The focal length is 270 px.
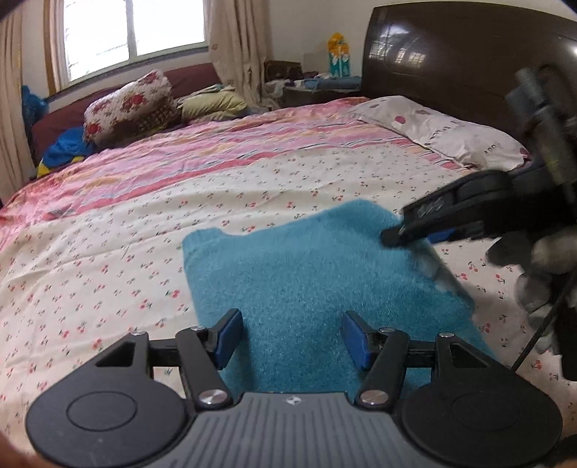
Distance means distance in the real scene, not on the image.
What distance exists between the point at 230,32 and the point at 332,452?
91.19 inches

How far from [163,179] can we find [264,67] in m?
1.78

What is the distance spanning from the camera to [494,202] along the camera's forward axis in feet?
0.40

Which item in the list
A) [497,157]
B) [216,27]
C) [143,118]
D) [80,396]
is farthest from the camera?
[216,27]

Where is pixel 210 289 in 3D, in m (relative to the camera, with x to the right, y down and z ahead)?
(-0.060, 0.042, 0.200)

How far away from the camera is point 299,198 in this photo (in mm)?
465

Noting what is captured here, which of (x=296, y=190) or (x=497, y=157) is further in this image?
(x=497, y=157)

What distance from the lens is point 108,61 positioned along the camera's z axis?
1.61m

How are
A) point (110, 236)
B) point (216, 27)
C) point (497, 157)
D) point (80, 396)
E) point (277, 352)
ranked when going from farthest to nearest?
point (216, 27) → point (497, 157) → point (110, 236) → point (277, 352) → point (80, 396)

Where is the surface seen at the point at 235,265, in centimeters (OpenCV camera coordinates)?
(-4.2, 2.5, 21.4)

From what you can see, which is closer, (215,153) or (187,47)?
(215,153)

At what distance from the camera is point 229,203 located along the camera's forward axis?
1.556ft

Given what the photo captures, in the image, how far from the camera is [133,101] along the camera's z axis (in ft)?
4.21

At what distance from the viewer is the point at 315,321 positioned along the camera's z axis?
15.6 cm

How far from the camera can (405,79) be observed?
111.8 cm

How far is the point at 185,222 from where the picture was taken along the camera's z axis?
16.94 inches

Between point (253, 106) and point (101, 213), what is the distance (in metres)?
1.65

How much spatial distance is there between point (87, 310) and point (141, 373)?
306 millimetres

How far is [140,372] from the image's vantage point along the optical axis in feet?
0.20

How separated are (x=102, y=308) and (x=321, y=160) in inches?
21.19

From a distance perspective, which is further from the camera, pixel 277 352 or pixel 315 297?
pixel 315 297

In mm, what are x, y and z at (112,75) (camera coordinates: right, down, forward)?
(-1404, -1299, 1588)

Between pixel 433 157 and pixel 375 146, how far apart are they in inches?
6.79
